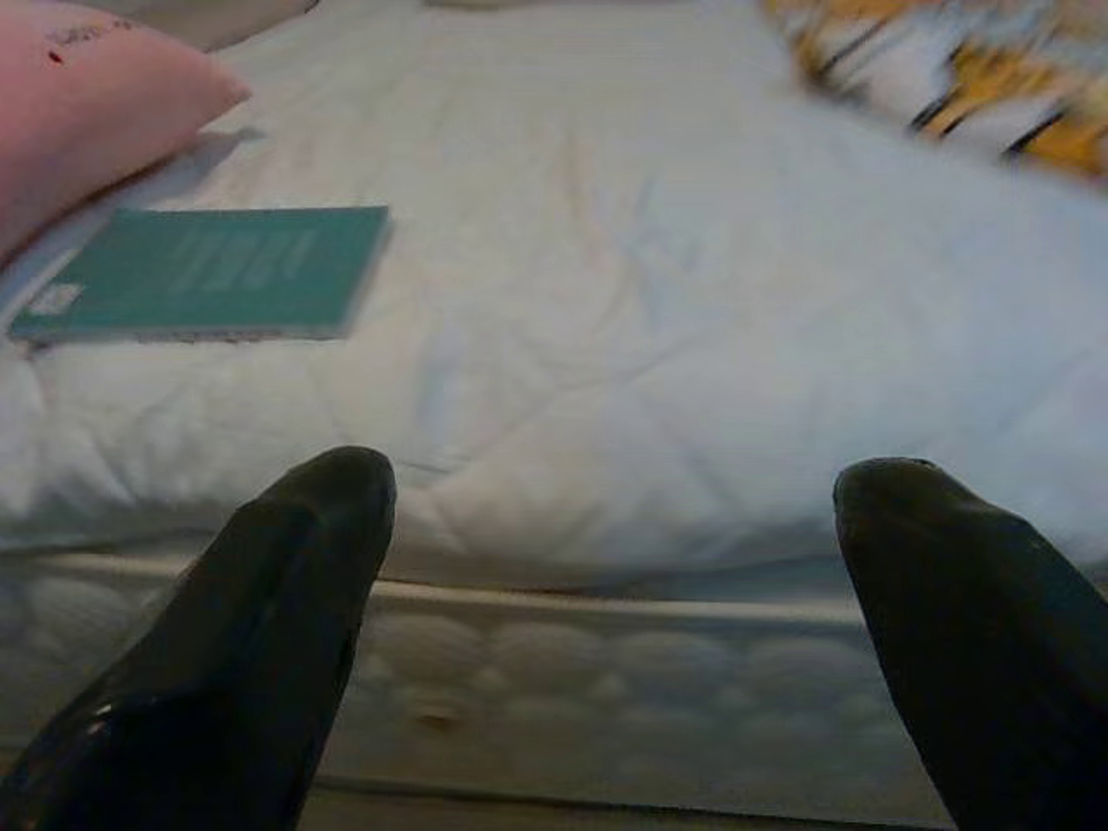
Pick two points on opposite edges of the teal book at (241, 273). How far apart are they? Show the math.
Real size ≈ 21.8 cm
Opposite edges: (47, 280), (372, 269)
Size in pixels = √((372 - 47)² + (280 - 269)²) = 325 px
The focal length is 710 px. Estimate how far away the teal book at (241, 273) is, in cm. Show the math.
Depth = focal length × real size / size in pixels = 710 × 21.8 / 325 = 47.6 cm
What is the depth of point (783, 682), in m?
0.400
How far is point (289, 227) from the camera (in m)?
0.522
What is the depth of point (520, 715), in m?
0.448
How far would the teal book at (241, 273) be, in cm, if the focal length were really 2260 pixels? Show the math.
Depth = focal length × real size / size in pixels = 2260 × 21.8 / 325 = 151.6 cm
